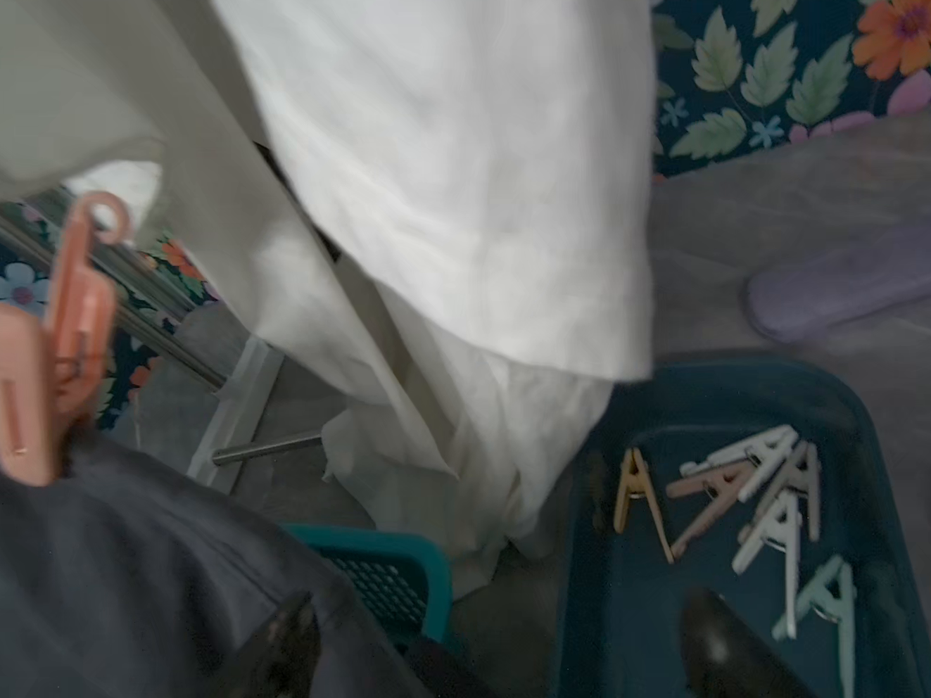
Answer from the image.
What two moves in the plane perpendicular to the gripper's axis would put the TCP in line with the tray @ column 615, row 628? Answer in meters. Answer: Right by 0.080 m, down by 0.198 m
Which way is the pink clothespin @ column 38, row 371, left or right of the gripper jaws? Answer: Left
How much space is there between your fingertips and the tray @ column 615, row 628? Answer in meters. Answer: Approx. 0.252 m
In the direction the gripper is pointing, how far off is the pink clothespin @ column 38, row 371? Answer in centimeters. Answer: Approx. 4.5 cm
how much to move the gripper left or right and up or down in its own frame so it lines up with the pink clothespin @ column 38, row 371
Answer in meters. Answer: Left by 0.119 m, up by 0.027 m
